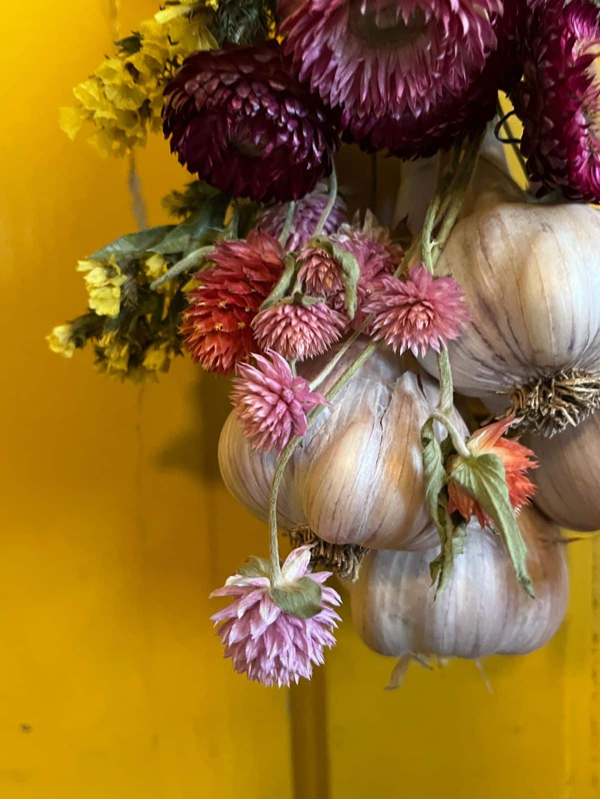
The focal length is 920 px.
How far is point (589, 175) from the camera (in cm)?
19.8
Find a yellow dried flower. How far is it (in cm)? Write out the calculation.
Pixel: (137, 80)
Endpoints: (74, 138), (204, 3)
Size in the image = sqrt((204 - 74)^2 + (138 - 3)^2) = 187 px
Physical size: about 4.7 cm
Distance = focal length * physical size / size in the image = 920 * 4.7 / 187 = 23.1 cm
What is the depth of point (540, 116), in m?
0.198
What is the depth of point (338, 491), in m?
0.202
